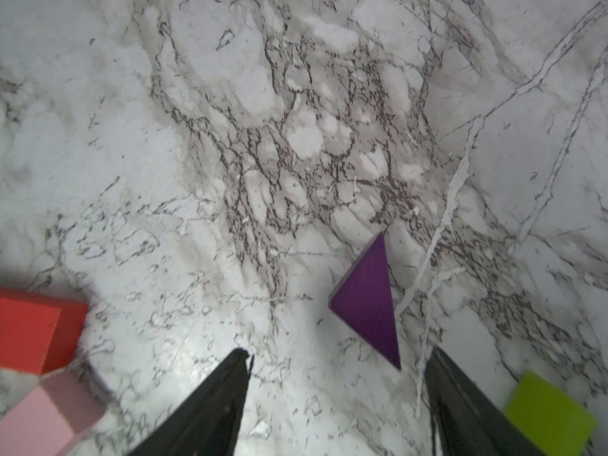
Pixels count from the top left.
(1) Say the lime-green stub seen at (547, 414) is blown leftward. Does it drift toward the edge or the middle of the image?
Solution: the middle
(2) If the image were rotated 90 degrees counterclockwise, would the lime-green stub seen at (547, 414) be above or below the purple triangle seen at (368, 304)?
Solution: above
